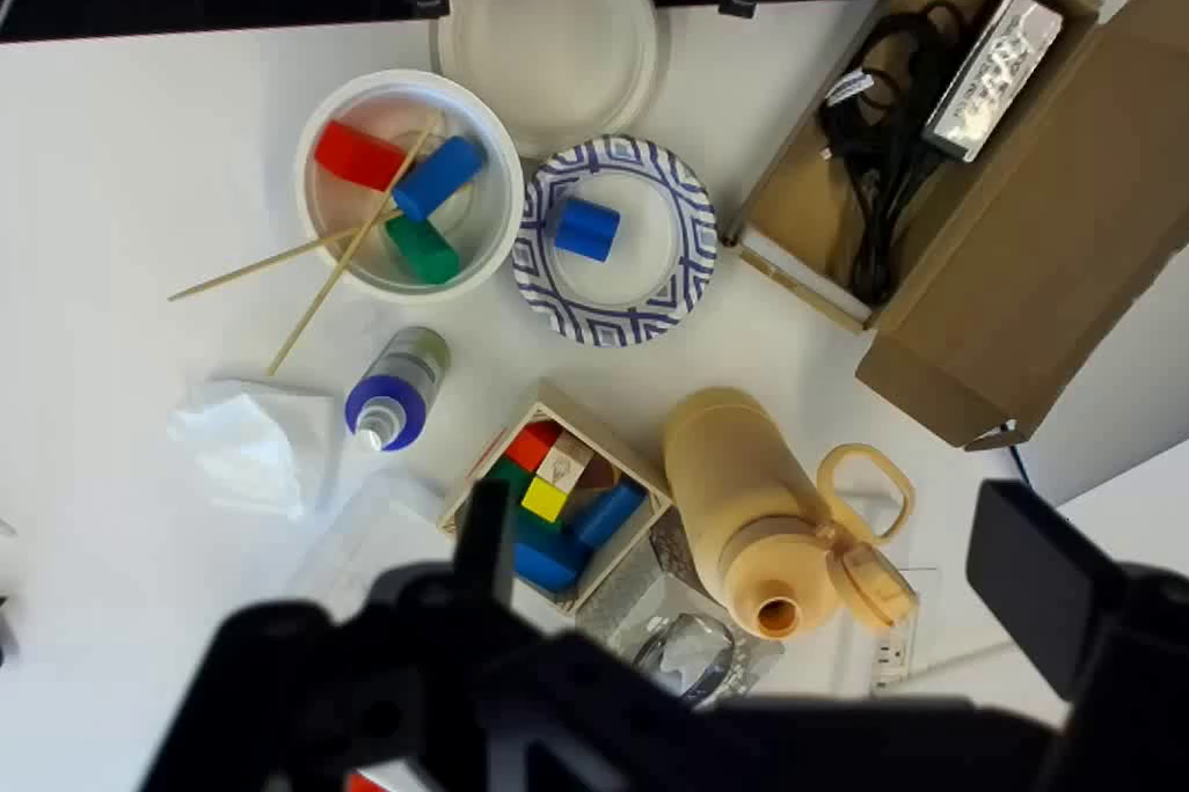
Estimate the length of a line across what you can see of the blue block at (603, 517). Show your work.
Real span ≈ 6.8 cm
Edge pixels: (577, 541), (640, 487)
Span in pixels = sqrt((640 - 577)^2 + (541 - 487)^2) = 83 px
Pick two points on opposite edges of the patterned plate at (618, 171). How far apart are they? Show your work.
Real span ≈ 14.9 cm
Edge pixels: (593, 345), (640, 140)
Span in pixels = sqrt((640 - 593)^2 + (345 - 140)^2) = 210 px
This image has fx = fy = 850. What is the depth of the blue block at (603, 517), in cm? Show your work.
Distance = focal length * real span / span in pixels = 850 * 6.8 / 83 = 69.6 cm
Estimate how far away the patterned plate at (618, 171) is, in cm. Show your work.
Distance = focal length * real span / span in pixels = 850 * 14.9 / 210 = 60.3 cm
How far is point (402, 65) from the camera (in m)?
0.593
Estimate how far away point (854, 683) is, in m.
0.786
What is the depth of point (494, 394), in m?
0.680
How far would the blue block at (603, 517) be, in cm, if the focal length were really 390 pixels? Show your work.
Distance = focal length * real span / span in pixels = 390 * 6.8 / 83 = 32.0 cm
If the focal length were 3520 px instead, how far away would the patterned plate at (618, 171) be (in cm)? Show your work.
Distance = focal length * real span / span in pixels = 3520 * 14.9 / 210 = 249.8 cm
